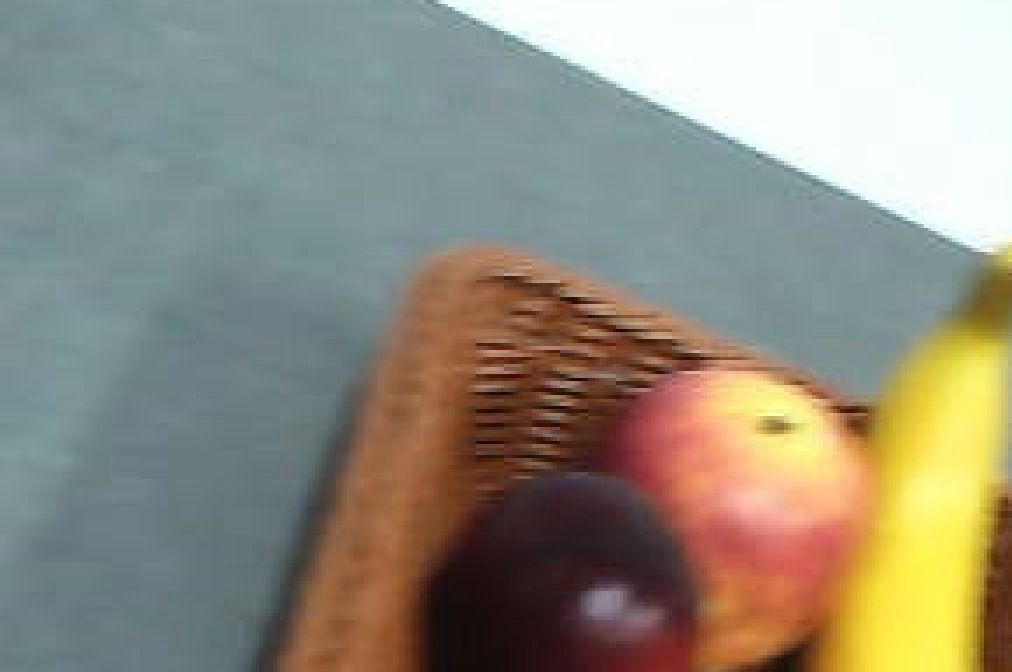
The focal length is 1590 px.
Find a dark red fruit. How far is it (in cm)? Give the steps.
Location: (562, 603)
Edge pixels: (428, 628), (695, 628)
Span in pixels = 695 − 428 = 267 px
Real span ≈ 5.9 cm
Distance from the camera = focal length × real span ÷ span in pixels = 1590 × 5.9 ÷ 267 = 35.1 cm
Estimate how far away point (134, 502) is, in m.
0.392
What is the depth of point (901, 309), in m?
0.684
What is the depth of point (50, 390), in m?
0.411
